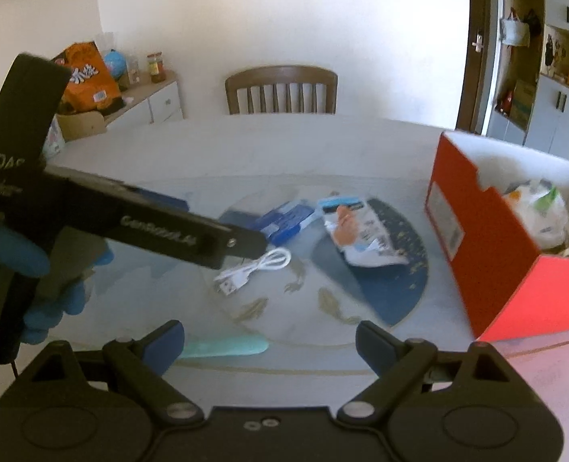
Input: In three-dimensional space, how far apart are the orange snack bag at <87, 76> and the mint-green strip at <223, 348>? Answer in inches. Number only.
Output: 33
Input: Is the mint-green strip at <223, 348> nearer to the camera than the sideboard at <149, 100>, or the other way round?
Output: mint-green strip
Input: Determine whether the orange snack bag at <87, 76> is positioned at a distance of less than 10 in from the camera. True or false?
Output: false
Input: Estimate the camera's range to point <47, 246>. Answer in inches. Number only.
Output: 5
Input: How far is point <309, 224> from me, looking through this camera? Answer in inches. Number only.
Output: 13
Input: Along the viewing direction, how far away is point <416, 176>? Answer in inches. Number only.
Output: 17
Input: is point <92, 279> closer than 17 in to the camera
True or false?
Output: true
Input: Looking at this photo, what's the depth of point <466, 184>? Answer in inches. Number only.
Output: 10
